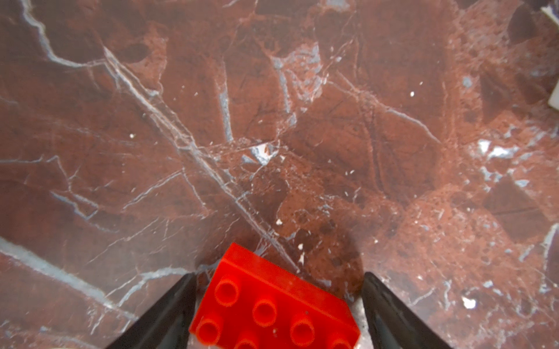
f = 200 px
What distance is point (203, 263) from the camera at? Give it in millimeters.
Point (203, 263) appears at a camera distance of 98 millimeters.

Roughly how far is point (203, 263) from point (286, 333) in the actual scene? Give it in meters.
The straight-line distance between point (203, 263) and point (286, 333) is 0.048 meters.

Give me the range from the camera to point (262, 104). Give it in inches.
Measured from the camera, point (262, 104) is 3.8 inches away.

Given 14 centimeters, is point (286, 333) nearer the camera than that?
yep

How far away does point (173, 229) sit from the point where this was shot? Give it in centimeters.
Point (173, 229) appears at a camera distance of 9.8 centimeters.

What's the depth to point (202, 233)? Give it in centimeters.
The distance from the camera to point (202, 233) is 9.8 centimeters.

